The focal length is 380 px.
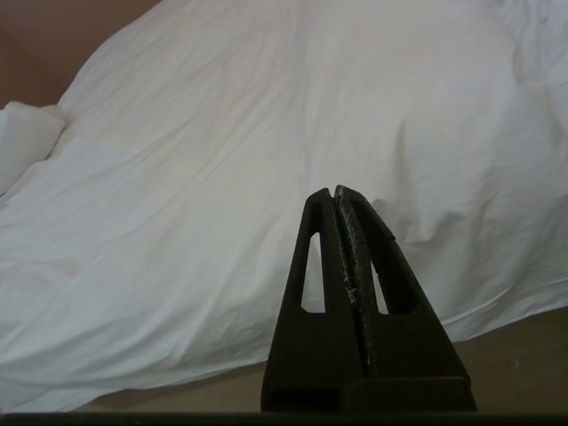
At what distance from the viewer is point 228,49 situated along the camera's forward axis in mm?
1026

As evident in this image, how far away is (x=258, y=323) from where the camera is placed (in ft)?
1.88

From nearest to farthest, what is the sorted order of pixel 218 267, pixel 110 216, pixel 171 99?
pixel 218 267 < pixel 110 216 < pixel 171 99

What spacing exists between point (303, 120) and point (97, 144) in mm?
796

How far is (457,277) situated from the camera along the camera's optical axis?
1.394 feet

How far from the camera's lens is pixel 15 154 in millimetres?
1206

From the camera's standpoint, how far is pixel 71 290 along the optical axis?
0.72 metres

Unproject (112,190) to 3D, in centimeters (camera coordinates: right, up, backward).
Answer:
(-37.4, 4.9, -87.1)

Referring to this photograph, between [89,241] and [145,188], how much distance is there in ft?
0.55

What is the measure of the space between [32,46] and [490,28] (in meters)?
3.11

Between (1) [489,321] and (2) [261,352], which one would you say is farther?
(2) [261,352]

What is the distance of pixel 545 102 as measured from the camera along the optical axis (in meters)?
0.38

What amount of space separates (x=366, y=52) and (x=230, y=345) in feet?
1.56

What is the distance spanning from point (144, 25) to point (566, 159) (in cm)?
178.4

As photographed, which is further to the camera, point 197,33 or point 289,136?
point 197,33

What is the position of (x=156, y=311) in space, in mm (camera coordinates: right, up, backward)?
(-202, -158, -630)

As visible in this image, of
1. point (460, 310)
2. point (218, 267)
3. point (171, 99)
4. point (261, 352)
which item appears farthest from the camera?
point (171, 99)

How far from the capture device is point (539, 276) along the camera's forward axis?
0.43m

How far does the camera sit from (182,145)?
2.690 feet

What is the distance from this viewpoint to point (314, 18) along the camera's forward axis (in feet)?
2.13

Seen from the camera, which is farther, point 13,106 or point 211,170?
point 13,106

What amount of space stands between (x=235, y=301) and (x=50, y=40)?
2885mm

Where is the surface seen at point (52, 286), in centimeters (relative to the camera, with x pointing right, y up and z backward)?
(-45.4, -14.4, -78.9)
